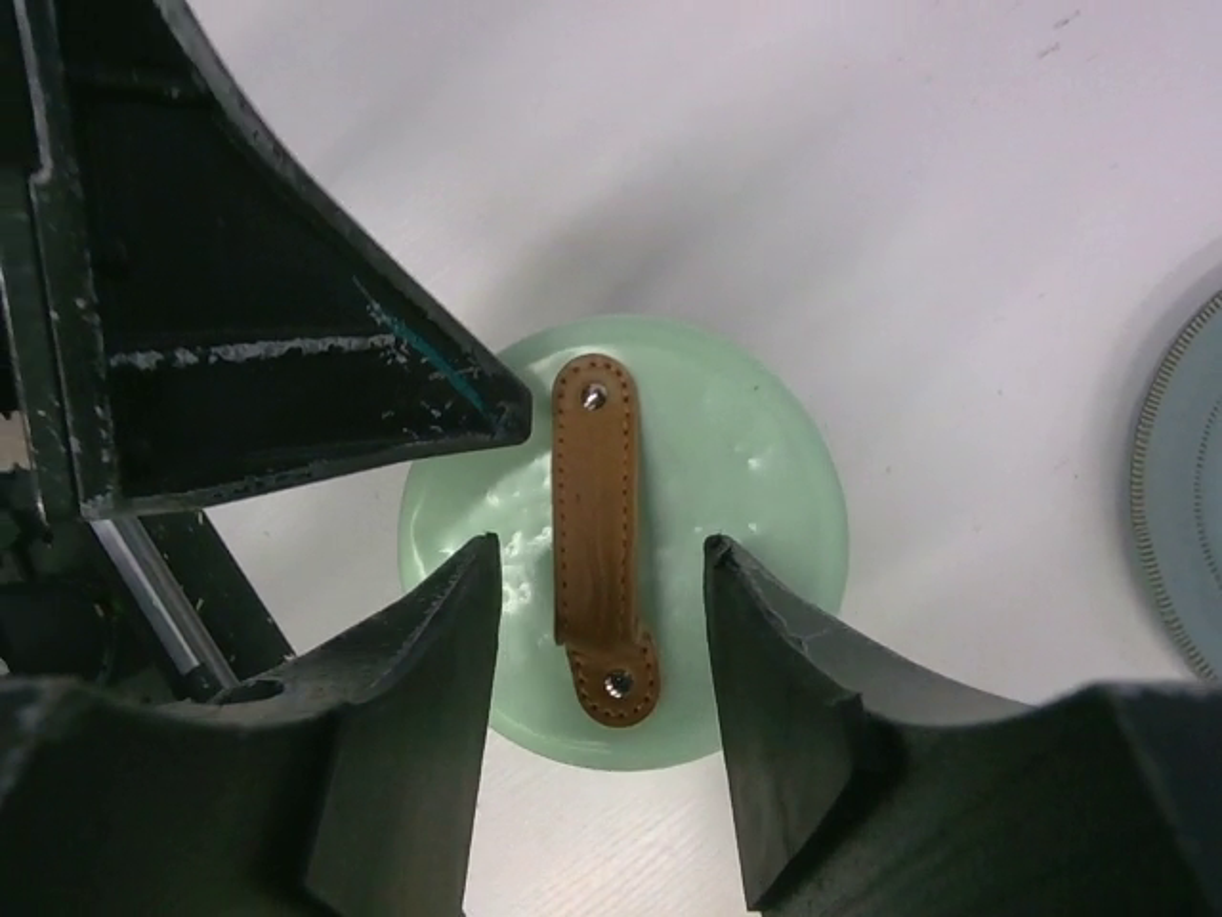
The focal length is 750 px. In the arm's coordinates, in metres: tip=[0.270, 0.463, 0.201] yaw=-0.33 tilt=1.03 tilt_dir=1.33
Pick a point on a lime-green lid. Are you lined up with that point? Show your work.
Lime-green lid: at (736, 463)
Going straight down, the gripper lands at: (609, 546)
Offset right in the image ≈ 0.028 m
Offset up in the image ≈ 0.018 m
Image right, in the arm's axes = (cos(yaw), sin(yaw)) = (cos(-0.33), sin(-0.33)) = (0.946, -0.324)
Image up, in the arm's axes = (-sin(yaw), cos(yaw)) = (0.324, 0.946)
Move = offset right × image right + offset up × image up = 0.028 × (0.946, -0.324) + 0.018 × (0.324, 0.946) = (0.032, 0.008) m
New position = tip + move = (0.270, 0.463) + (0.032, 0.008) = (0.302, 0.471) m
Length of the move = √(0.032² + 0.008²) = 0.033 m
Lined up (within 0.02 m)? 0.033 ≥ 0.02, so no
